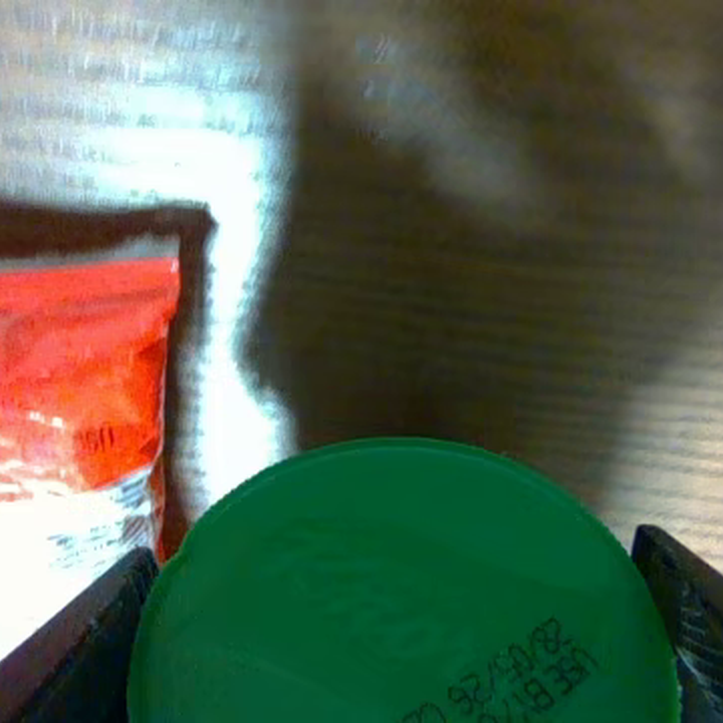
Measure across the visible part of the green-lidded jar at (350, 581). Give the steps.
Physical size ≈ 5.5 cm
Endpoints: (157, 581), (641, 581)
Size in the image = 641 - 157 = 484 px
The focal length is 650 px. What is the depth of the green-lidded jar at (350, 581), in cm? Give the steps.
Distance = focal length · physical size / size in the image = 650 · 5.5 / 484 = 7.4 cm
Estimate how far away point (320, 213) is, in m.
0.093
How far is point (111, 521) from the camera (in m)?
0.098
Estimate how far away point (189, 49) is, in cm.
8.1
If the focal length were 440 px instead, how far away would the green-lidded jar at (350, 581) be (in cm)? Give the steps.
Distance = focal length · physical size / size in the image = 440 · 5.5 / 484 = 5.0 cm
